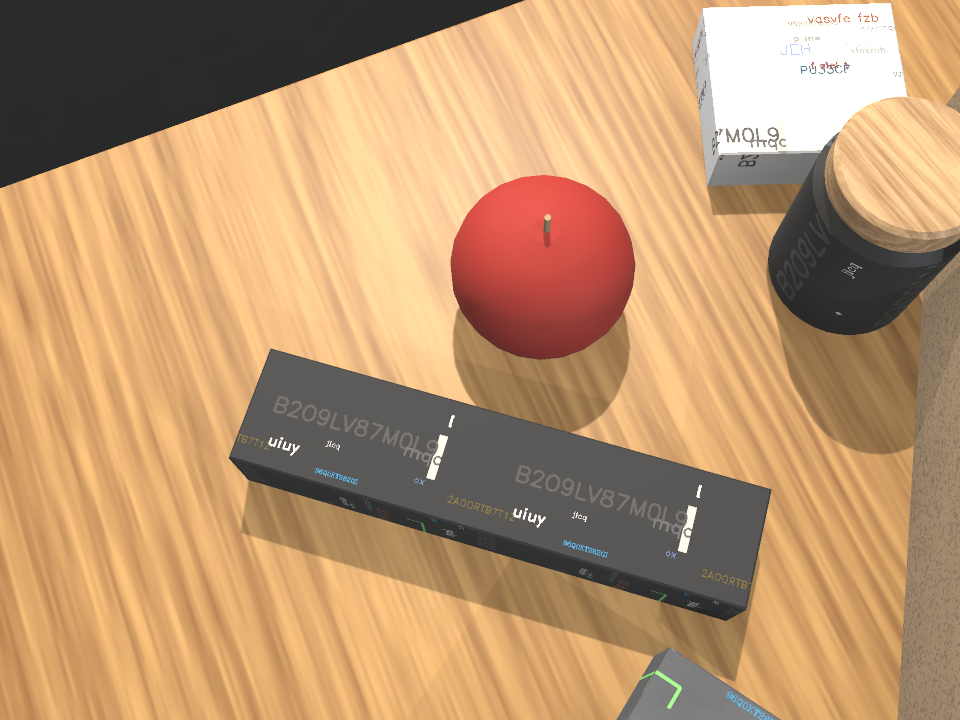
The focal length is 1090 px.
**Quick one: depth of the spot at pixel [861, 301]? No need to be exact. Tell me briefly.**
About 0.43 meters.

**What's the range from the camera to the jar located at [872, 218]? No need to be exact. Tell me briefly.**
Roughly 0.38 meters.

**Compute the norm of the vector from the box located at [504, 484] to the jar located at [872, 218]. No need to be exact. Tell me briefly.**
Roughly 0.16 meters in a straight line.

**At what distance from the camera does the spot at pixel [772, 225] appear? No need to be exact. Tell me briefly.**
Approximately 0.49 meters.

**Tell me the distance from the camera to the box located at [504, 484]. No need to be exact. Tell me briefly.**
0.41 meters or so.

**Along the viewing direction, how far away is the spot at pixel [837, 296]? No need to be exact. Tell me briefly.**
Close to 0.43 meters.

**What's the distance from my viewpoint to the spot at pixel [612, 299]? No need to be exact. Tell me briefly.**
0.42 meters or so.

